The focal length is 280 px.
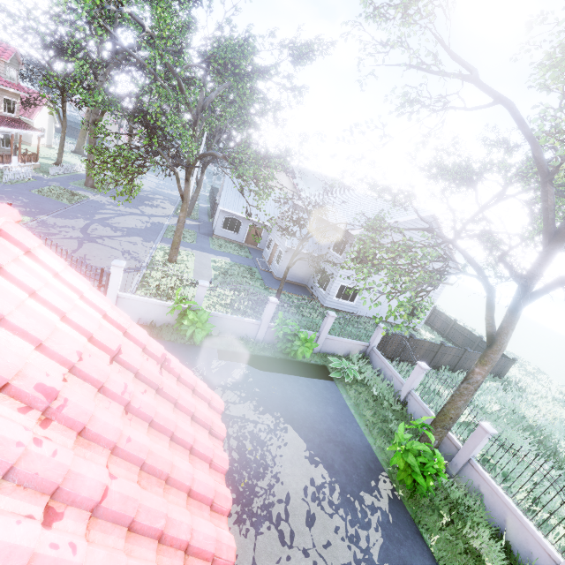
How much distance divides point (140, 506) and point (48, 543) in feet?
2.83

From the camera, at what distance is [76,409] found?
2695 mm

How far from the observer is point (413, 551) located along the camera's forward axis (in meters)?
7.61

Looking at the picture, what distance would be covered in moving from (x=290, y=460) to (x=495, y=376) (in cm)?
1933

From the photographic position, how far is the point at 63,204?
22.2 m

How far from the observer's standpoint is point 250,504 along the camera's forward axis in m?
7.18

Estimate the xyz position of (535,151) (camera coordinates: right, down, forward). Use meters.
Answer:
(7.43, -3.85, 8.30)

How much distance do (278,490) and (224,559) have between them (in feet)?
17.2

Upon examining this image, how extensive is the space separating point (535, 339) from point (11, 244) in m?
61.7

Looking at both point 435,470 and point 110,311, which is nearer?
point 110,311

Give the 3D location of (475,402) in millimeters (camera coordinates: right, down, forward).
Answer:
(11000, 6821, 16109)

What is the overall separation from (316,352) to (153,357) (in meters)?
11.7

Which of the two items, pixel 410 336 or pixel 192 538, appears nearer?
pixel 192 538

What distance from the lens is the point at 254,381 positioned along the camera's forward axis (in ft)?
37.7

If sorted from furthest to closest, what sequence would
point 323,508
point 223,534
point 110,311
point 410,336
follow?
1. point 410,336
2. point 323,508
3. point 110,311
4. point 223,534

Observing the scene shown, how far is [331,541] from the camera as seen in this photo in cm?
709

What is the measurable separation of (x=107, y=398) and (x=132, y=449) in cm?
63

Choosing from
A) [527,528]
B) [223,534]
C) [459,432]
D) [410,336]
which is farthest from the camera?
[410,336]

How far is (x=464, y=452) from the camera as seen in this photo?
10227 mm

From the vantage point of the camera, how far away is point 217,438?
466 centimetres

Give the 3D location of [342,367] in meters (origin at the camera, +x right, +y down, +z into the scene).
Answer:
(2.96, 4.23, 14.03)

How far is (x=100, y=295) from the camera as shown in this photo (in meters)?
4.08

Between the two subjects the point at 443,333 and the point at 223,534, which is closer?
the point at 223,534
